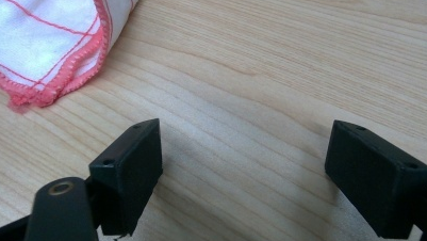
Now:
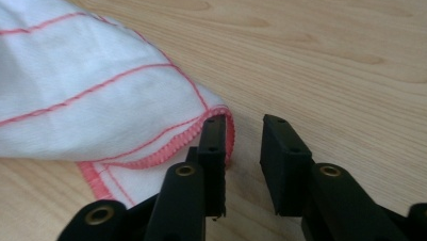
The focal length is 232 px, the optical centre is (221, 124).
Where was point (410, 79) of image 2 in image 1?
out of view
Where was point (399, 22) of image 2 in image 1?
out of view
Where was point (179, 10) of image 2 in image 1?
out of view
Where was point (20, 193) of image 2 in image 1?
[58, 141]
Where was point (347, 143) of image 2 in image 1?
[408, 99]
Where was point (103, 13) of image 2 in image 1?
out of view
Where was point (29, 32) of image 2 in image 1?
out of view
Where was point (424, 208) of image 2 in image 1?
on the gripper
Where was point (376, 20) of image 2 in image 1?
out of view
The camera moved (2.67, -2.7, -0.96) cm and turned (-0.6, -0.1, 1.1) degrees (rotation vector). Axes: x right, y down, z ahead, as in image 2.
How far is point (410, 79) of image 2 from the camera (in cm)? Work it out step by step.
Match in image 1: out of view, so can't triangulate
Depth ≈ 14.9 cm
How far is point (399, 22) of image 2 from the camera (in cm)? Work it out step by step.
Match in image 1: out of view, so can't triangulate
Depth ≈ 17.4 cm
